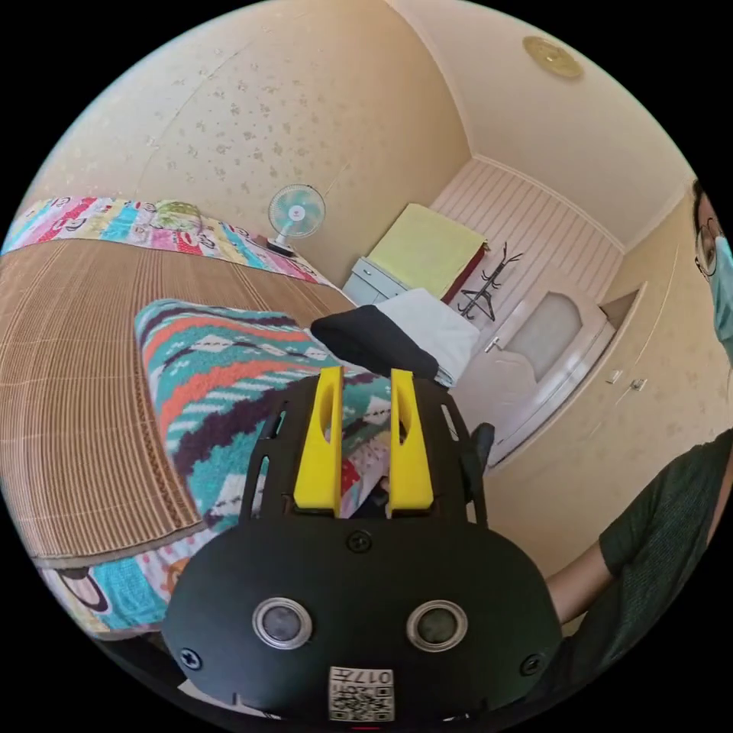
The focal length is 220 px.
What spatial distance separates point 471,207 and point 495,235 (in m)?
0.488

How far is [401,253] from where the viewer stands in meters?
2.146

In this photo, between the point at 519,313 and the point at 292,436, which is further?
the point at 519,313

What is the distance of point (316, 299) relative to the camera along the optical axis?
0.974 m

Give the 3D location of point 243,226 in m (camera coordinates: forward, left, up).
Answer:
(1.269, 0.974, 1.146)

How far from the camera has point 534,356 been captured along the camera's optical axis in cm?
205.6

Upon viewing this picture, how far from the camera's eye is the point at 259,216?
1.295 metres

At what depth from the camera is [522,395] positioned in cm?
217.1

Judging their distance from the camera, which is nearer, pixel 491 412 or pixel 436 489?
pixel 436 489

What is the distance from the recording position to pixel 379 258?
88.66 inches

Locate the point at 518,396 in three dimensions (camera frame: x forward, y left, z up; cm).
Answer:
(219.3, -176.1, -25.9)

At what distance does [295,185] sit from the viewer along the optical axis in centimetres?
107.5

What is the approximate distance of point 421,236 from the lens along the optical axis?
2034 mm

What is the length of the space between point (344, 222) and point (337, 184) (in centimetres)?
41.3

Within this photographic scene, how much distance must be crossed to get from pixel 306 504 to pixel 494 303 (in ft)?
8.779

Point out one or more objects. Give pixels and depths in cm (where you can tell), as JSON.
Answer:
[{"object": "woven mat", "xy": [84, 382]}, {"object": "white door", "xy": [534, 359], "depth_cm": 205.6}, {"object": "small fan", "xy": [295, 214], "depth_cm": 121.3}, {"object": "patterned sweater", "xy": [221, 382]}]

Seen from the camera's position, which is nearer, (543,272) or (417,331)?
(417,331)

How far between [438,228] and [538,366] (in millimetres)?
1907
